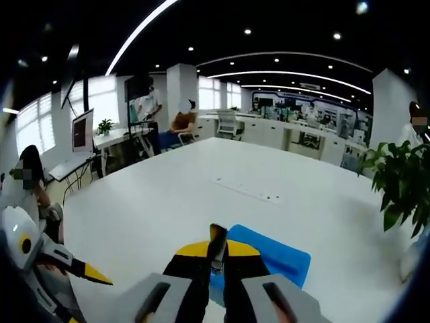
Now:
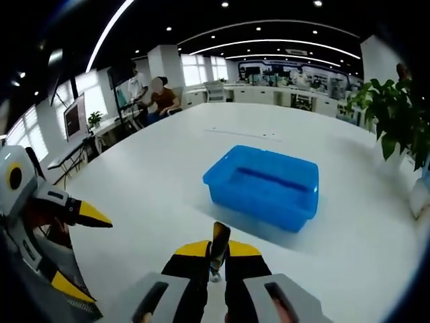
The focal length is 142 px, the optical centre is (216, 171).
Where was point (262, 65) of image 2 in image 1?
[275, 97]
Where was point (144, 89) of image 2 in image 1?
[158, 106]
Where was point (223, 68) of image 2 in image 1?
[237, 96]
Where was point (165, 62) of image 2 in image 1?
[183, 82]
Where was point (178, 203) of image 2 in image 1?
hidden
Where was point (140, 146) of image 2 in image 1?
[143, 183]
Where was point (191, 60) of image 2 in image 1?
[208, 83]
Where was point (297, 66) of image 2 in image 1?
[309, 100]
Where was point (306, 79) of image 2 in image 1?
[316, 114]
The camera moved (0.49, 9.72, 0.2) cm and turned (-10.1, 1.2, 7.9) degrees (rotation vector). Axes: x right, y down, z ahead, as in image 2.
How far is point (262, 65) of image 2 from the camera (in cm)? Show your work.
Match in image 1: (275, 97)
Lens distortion: too large to triangulate
Estimated depth ≈ 442.7 cm
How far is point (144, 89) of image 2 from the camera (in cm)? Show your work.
Match in image 1: (158, 106)
Lens distortion: too large to triangulate
Estimated depth ≈ 210.2 cm
